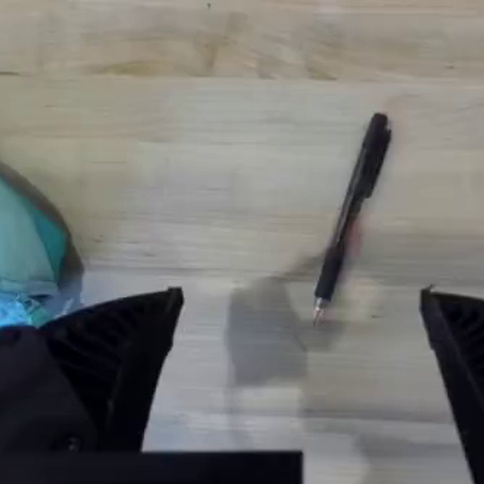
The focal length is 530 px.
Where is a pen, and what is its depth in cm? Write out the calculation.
Pixel: (349, 212)
Edges: (317, 319), (385, 115)
Size in pixels = √((385 − 317)² + (319 − 115)²) = 215 px
Physical size ≈ 14.2 cm
Depth = focal length × physical size ÷ size in pixels = 530 × 14.2 ÷ 215 = 35.0 cm
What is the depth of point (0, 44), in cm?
37.3
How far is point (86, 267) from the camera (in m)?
0.363
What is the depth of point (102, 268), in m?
0.363
